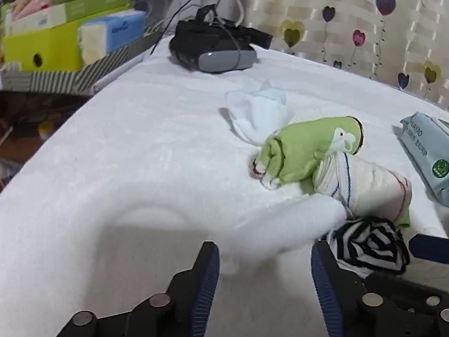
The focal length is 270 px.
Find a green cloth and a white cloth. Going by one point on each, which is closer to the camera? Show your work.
Green cloth: pixel (289, 156), depth: about 20.1 cm
White cloth: pixel (258, 113), depth: about 26.1 cm
Depths: 20.1 < 26.1
Answer: green cloth
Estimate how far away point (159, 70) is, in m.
0.38
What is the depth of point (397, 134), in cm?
37.4
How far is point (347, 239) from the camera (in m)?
0.18
